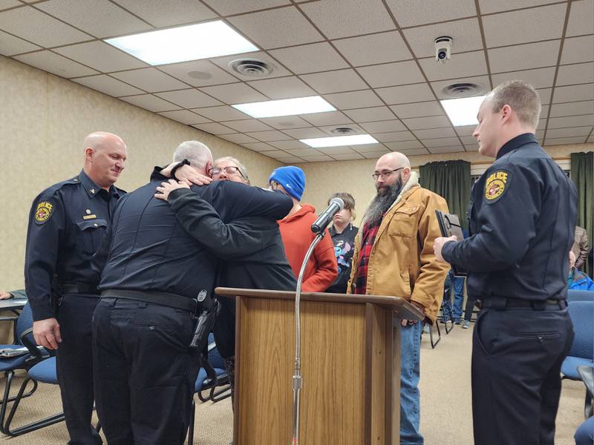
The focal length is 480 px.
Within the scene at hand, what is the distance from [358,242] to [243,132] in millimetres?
4714

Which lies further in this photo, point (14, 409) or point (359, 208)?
point (359, 208)

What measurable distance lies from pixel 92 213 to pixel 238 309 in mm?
1124

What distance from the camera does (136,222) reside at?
5.37 ft

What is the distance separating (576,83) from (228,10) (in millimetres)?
3545

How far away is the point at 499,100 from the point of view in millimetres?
1543

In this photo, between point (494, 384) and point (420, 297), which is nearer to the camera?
point (494, 384)

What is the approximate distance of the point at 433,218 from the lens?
216cm

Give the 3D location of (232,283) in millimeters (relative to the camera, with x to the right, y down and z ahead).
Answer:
(-228, 215, 1679)

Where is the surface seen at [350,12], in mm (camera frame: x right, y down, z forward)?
(372, -1471, 3350)

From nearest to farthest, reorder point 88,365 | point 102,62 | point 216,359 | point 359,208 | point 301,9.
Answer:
point 88,365
point 216,359
point 301,9
point 102,62
point 359,208

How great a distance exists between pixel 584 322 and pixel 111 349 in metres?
2.72

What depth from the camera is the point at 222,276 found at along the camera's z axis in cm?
173

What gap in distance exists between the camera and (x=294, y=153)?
27.6ft

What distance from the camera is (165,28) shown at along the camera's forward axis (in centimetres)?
365

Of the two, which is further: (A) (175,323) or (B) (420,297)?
(B) (420,297)

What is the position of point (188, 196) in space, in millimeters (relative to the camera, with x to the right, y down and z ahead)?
(-355, -84, 1560)

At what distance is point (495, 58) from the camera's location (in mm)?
4098

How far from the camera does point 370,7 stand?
3271mm

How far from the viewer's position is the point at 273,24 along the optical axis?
3539 millimetres

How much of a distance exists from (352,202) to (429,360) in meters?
1.97

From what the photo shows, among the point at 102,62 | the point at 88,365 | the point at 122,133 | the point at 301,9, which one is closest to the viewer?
the point at 88,365

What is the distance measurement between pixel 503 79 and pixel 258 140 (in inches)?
149
